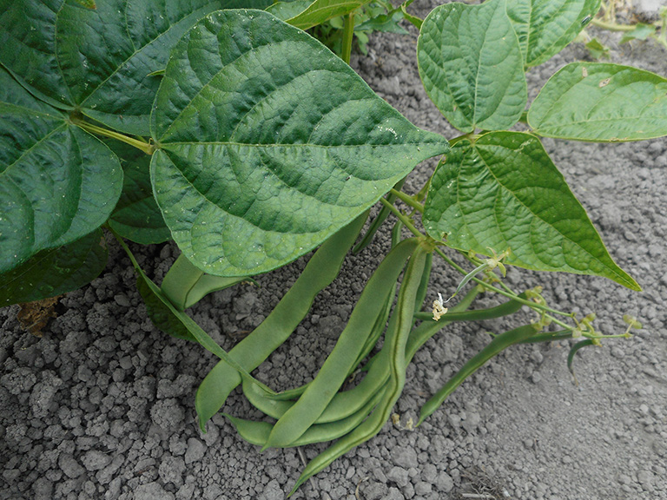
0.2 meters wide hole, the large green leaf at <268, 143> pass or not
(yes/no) yes
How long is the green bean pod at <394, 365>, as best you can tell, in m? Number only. 0.147
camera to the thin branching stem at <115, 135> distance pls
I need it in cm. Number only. 24.8
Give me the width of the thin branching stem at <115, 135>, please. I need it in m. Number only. 0.003
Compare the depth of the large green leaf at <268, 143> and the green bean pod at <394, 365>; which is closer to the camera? large green leaf
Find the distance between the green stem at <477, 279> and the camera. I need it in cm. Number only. 31.3
